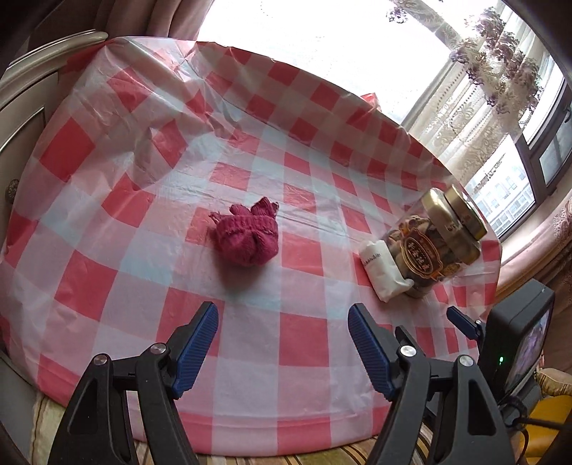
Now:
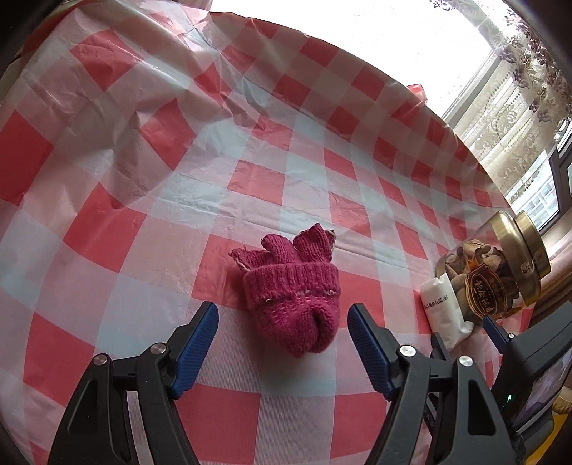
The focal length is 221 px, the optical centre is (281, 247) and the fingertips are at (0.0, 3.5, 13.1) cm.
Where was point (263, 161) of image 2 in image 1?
[235, 162]
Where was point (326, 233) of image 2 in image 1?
[271, 203]
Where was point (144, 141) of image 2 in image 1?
[155, 147]
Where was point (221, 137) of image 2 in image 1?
[205, 146]
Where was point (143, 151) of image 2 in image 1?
[154, 154]
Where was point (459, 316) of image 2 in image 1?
[394, 271]
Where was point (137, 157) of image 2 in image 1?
[150, 157]
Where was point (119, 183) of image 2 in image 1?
[138, 174]
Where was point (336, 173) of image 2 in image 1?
[293, 170]
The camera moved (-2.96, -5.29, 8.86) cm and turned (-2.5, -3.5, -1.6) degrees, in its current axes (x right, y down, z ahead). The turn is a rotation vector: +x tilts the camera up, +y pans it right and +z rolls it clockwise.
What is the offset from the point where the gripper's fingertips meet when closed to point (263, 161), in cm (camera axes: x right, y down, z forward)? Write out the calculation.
Same point in image 1: (235, 162)
Lens distortion: too large to triangulate
Estimated depth: about 24.7 cm
Right of the camera: about -2.2 cm
Down from the camera: about -10.1 cm
From the fingertips = (right, down, depth) - fingertips = (-2.2, -10.1, 24.7) - (0.0, 3.5, 13.1) = (-2.2, -13.6, 11.6) cm
Is that point where the fingertips would close? no
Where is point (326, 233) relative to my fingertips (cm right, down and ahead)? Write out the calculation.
Same point in image 1: (271, 203)
Lens distortion: small
With the camera's turn undone = (271, 203) rotated by (2.5, 3.5, 1.6) degrees = (286, 193)
Parallax in x = 286 - 326 = -40 px
Pixels from centre = 286 - 281 = 5 px
Depth = (focal length * move right - pixels from centre * move ahead) / parallax = (221 * (-2.96) - 5 * 8.86) / (-40) = (-654.16 - 44.3) / (-40) = -698.46 / (-40) = 17.5 cm
Right of the camera = (x - centre x) * depth / focal length = (326 - 281) * 17.5 / 221 = 3.6 cm
Down from the camera = (y - centre y) * depth / focal length = (233 - 247) * 17.5 / 221 = -1.1 cm
From the fingertips = (right, down, depth) - fingertips = (3.6, -1.1, 17.5) - (0.0, 3.5, 13.1) = (3.6, -4.6, 4.4) cm
Is that point where the fingertips would close? no
